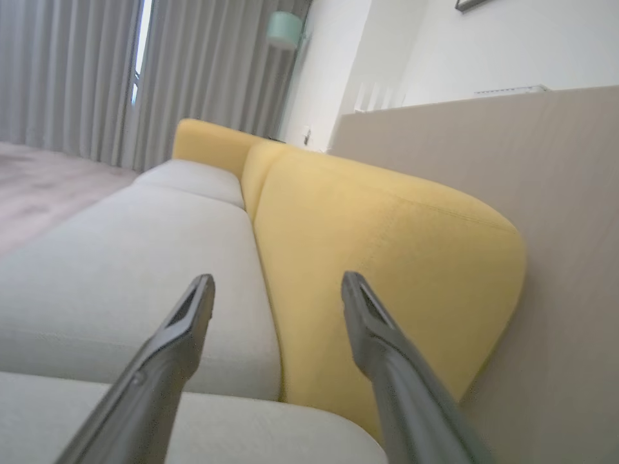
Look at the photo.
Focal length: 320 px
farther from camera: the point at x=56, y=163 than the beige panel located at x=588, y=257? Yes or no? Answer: Yes
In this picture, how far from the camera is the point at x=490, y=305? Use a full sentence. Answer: Along the camera's viewing axis, the point at x=490, y=305 is 49.6 cm out.
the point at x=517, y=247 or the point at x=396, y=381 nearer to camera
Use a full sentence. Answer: Between the point at x=517, y=247 and the point at x=396, y=381, the one that comes first in depth is the point at x=396, y=381.
